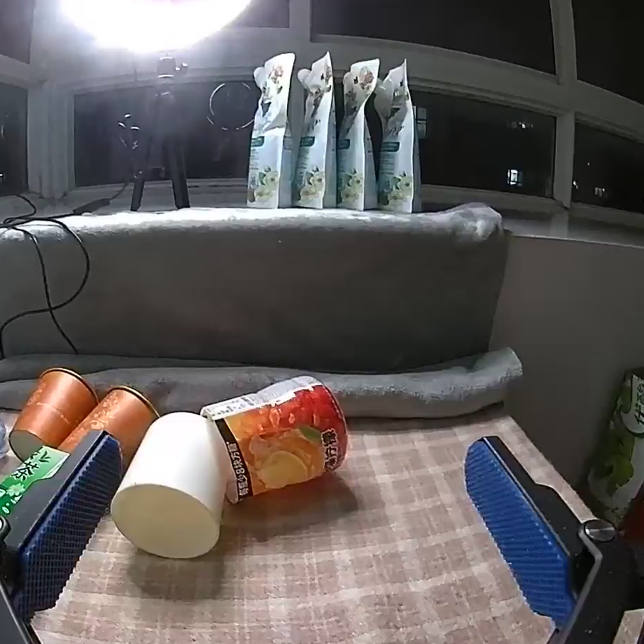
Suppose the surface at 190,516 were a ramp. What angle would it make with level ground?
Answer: Roughly 88°
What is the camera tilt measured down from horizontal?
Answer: Roughly 20°
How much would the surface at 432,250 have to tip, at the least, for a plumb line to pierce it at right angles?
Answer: Roughly 89°
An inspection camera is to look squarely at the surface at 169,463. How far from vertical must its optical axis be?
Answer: Roughly 10°
